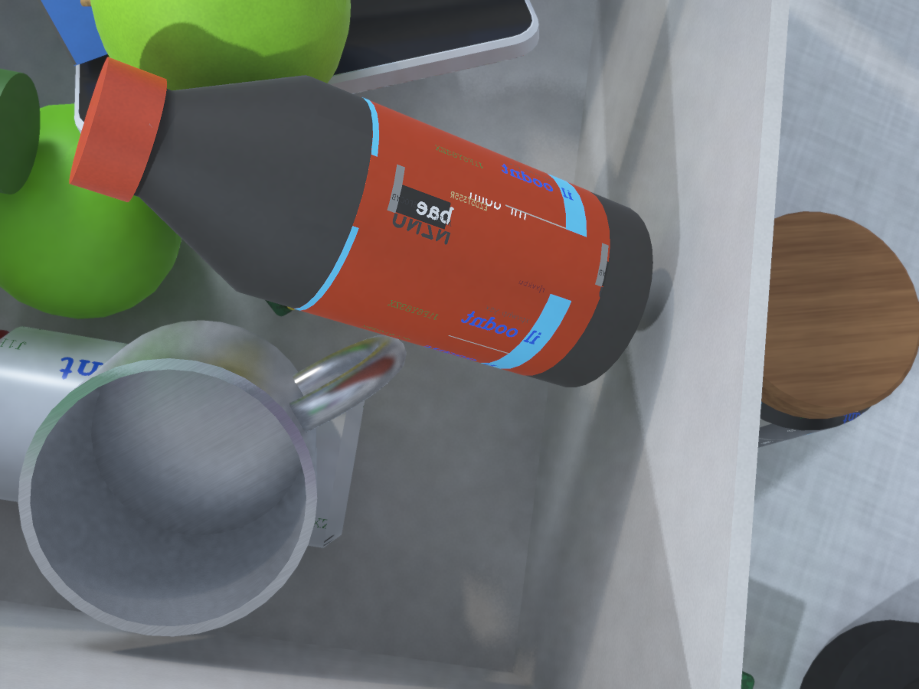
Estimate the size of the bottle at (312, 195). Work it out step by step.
Physical size ≈ 14.5 cm
Edge pixels: (83, 127), (648, 295)
Size in pixels = √((648 - 83)² + (295 - 127)²) = 589 px
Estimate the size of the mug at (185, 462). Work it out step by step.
Physical size ≈ 10.2 cm
Edge pixels: (102, 621), (254, 333)
Size in pixels = √((254 - 102)² + (621 - 333)²) = 326 px
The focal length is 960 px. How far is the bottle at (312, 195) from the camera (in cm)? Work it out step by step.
Depth = focal length · physical size / size in pixels = 960 · 14.5 / 589 = 23.6 cm
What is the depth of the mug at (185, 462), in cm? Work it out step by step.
Depth = focal length · physical size / size in pixels = 960 · 10.2 / 326 = 30.0 cm
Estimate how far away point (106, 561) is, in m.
0.288
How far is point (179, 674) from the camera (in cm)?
24.9
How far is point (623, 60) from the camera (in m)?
0.389
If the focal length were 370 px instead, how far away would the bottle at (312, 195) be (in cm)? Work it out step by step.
Depth = focal length · physical size / size in pixels = 370 · 14.5 / 589 = 9.1 cm
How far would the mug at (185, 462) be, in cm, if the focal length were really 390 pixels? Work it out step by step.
Depth = focal length · physical size / size in pixels = 390 · 10.2 / 326 = 12.2 cm
